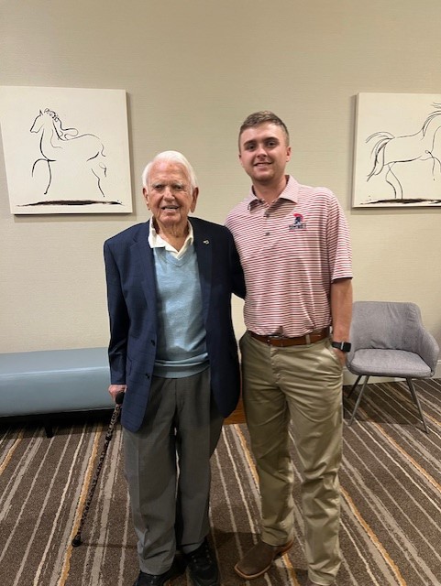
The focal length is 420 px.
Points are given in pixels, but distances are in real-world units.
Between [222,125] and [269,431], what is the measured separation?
2.19 meters

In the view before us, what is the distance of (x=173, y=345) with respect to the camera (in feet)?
4.78

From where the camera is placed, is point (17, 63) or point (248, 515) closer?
point (248, 515)

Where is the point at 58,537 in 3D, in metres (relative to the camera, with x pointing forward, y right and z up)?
(1.89, -0.73, -1.10)

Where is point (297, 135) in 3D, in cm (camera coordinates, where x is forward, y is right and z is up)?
(307, 56, 115)

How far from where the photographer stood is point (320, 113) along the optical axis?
305 cm

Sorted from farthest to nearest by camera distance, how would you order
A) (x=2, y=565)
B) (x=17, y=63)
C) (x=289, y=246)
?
(x=17, y=63) → (x=2, y=565) → (x=289, y=246)

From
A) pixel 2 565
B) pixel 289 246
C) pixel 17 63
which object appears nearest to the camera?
pixel 289 246

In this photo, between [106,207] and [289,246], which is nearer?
[289,246]

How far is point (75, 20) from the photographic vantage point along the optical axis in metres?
2.71

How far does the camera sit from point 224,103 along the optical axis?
9.66 ft

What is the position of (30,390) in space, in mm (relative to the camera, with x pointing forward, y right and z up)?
(2629, -1184, -609)

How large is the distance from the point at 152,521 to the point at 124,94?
8.30 ft

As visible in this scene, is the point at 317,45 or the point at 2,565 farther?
the point at 317,45

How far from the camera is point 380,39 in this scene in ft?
9.90

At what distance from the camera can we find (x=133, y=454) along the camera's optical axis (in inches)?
60.2

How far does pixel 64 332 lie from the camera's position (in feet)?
10.2

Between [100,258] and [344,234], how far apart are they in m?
2.07

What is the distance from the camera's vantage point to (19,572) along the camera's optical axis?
5.59 feet

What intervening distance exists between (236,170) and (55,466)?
226cm

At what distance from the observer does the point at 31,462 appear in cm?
247

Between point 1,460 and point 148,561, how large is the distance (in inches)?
54.3

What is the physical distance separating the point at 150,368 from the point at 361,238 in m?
2.41
